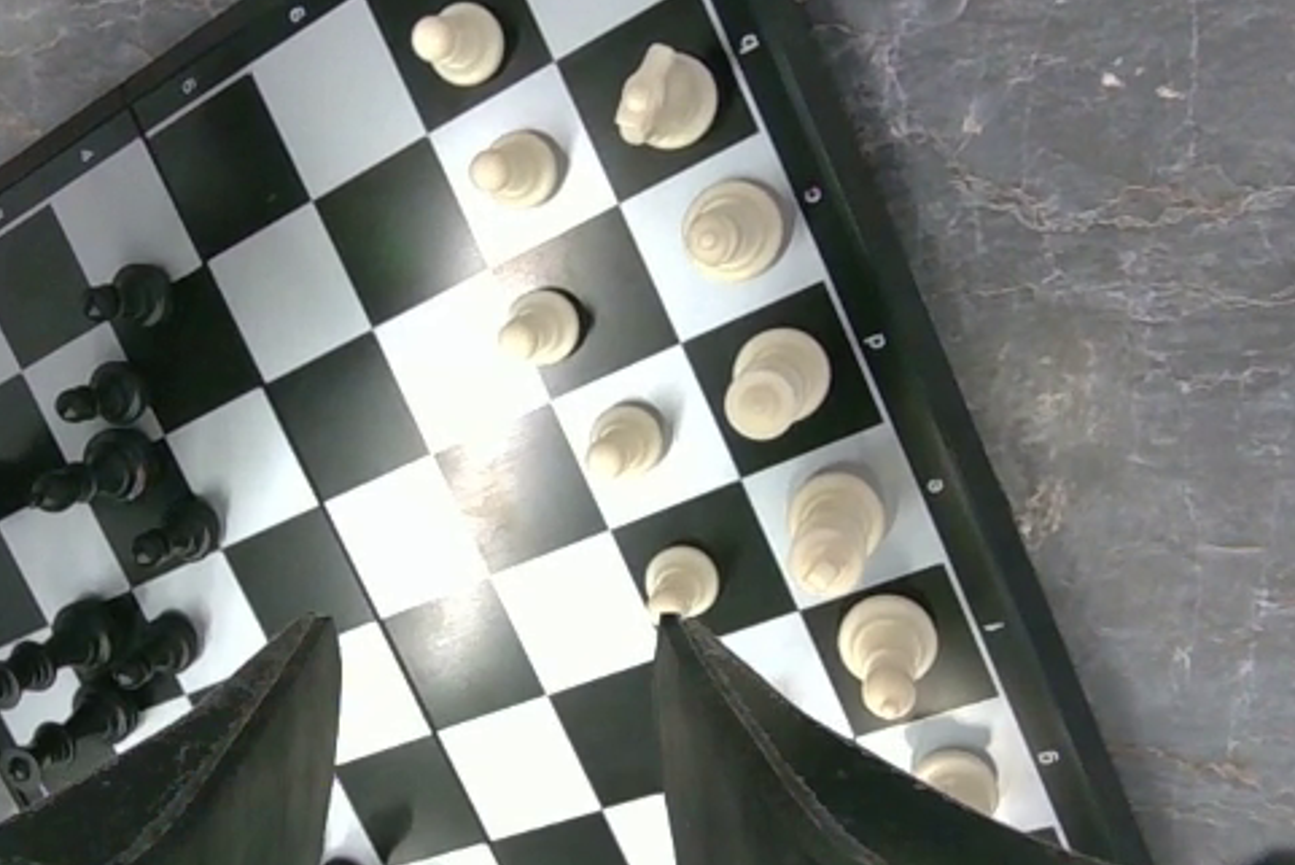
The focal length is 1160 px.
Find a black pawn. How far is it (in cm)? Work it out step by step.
Pixel: (114, 397)
Edge pixels: (60, 393), (146, 393)
Size in the image = 146 - 60 = 86 px
Actual size: about 2.0 cm
Distance from the camera = focal length * actual size / size in the image = 1160 * 2.0 / 86 = 27.0 cm
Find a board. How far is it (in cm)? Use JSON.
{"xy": [375, 445], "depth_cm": 27.3}
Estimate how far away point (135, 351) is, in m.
0.287
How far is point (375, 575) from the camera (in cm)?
28.2
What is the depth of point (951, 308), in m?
0.241
